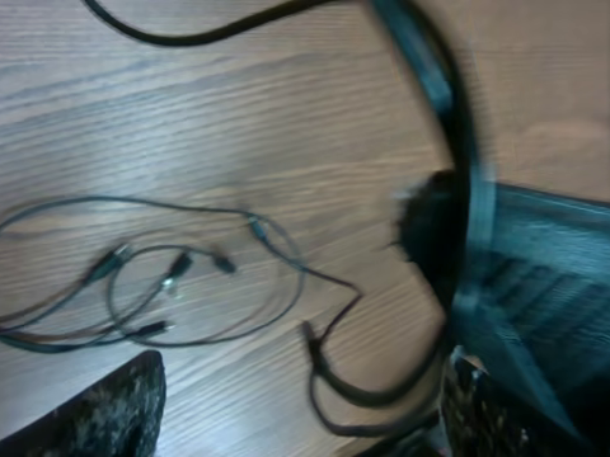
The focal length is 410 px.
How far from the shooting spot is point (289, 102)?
1.425ft

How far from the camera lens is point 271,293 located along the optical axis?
446mm

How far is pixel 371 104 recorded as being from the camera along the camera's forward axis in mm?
484

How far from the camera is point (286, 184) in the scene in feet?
1.449

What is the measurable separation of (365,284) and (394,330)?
82 mm

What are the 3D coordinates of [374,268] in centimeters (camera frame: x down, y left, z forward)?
(4.9, -8.6, 50.9)

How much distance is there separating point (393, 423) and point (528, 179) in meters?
0.416

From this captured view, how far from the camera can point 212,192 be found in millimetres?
405

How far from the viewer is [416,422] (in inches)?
21.56

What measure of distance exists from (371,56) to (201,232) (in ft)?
0.921

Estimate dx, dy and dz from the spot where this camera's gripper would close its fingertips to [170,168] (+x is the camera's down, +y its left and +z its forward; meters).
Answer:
(-0.090, 0.125, 0.290)

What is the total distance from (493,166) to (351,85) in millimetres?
265

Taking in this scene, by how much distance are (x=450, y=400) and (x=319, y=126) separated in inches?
15.47

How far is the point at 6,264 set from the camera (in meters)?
0.333

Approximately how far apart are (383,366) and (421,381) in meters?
0.075

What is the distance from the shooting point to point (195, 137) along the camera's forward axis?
1.288 feet

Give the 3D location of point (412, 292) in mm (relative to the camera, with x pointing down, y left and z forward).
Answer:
(85, -142, 543)

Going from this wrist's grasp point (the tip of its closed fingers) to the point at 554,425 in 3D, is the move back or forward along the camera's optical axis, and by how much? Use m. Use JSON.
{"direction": "back", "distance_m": 0.032}

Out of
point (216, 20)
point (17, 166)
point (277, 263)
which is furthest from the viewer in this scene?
point (277, 263)

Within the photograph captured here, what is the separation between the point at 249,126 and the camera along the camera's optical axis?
417 millimetres

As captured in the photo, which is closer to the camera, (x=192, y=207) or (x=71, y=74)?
(x=71, y=74)

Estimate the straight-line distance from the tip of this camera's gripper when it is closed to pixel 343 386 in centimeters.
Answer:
44.2

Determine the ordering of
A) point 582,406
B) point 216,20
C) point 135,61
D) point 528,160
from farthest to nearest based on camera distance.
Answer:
1. point 528,160
2. point 216,20
3. point 135,61
4. point 582,406

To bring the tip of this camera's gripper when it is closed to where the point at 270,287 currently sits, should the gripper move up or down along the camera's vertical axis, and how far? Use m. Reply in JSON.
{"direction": "down", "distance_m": 0.029}

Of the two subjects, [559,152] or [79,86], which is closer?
[79,86]

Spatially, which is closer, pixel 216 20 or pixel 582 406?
pixel 582 406

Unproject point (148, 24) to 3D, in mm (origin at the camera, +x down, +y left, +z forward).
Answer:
(-180, 138, 364)
